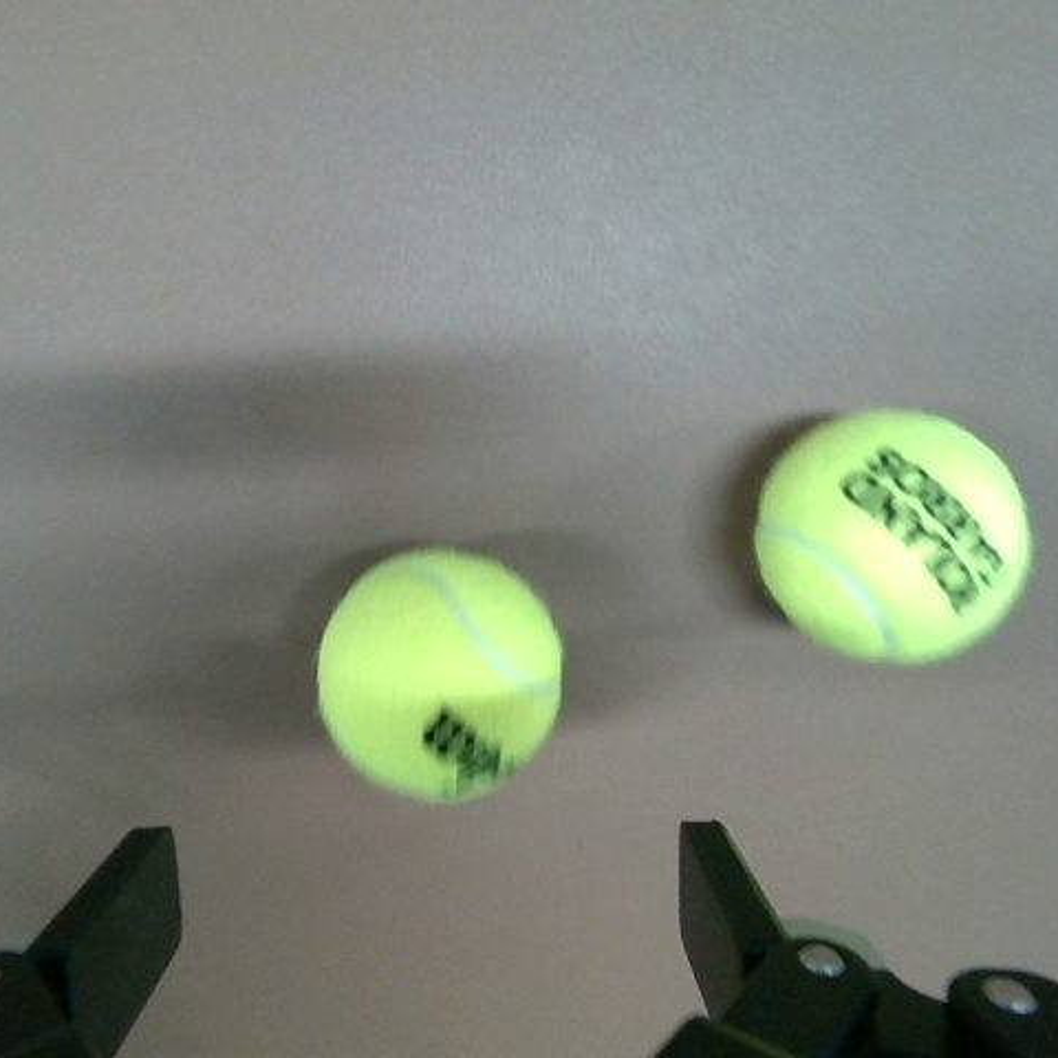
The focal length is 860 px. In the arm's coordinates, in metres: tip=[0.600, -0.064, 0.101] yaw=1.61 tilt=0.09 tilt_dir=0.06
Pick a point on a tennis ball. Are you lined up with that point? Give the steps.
Tennis ball: at (439, 649)
Spot straight below the gripper: (439, 732)
Gap right in the image ≈ 0.001 m
Gap up in the image ≈ 0.020 m
Image right, in the arm's axes = (cos(yaw), sin(yaw)) = (cos(1.61), sin(1.61)) = (-0.039, 0.999)
Image up, in the arm's axes = (-sin(yaw), cos(yaw)) = (-0.999, -0.039)
Move = gap right * image right + gap up * image up = 0.001 * (-0.039, 0.999) + 0.020 * (-0.999, -0.039) = (-0.020, 0.000) m
New position = tip + move = (0.600, -0.064) + (-0.020, 0.000) = (0.580, -0.064) m
Distance to move = sqrt((-0.020)^2 + 0.000^2) = 0.02000 m
Lined up (within 0.02 m)? 0.02000 >= 0.02, so no
